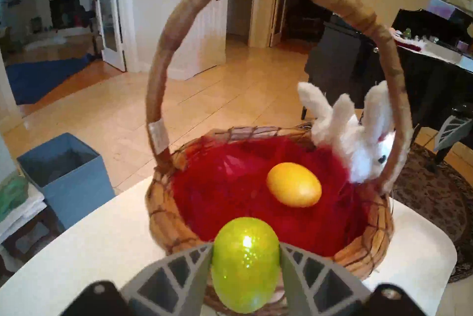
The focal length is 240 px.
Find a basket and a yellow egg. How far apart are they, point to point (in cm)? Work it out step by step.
Basket: at (364, 253), depth ≈ 18.0 cm
Yellow egg: at (292, 183), depth ≈ 21.6 cm
Offset in the image plane ≈ 7.4 cm
Depth offset = 21.6 - 18.0 = 3.6 cm
Straight-line distance = √(offset in the image plane² + depth offset²) = √(7.4² + 3.6²) = 8.2 cm
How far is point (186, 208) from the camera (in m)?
0.22
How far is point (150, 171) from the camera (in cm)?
158.4
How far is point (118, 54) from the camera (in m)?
2.98
